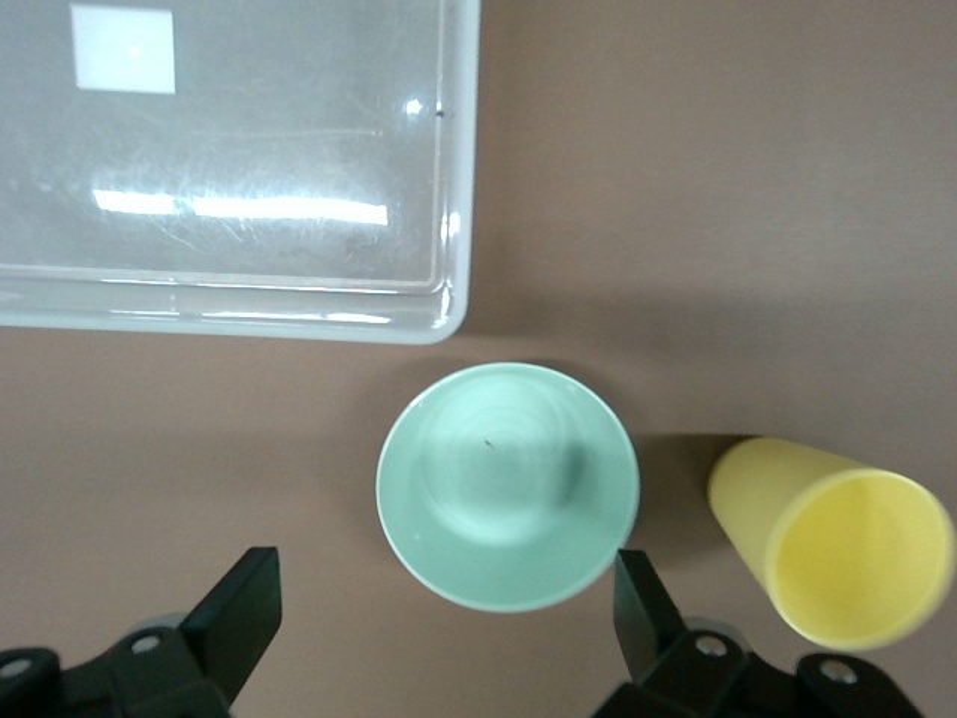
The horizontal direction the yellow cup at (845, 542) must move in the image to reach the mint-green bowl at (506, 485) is left.
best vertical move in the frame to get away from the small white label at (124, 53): down
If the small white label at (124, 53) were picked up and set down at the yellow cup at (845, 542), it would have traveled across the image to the right.
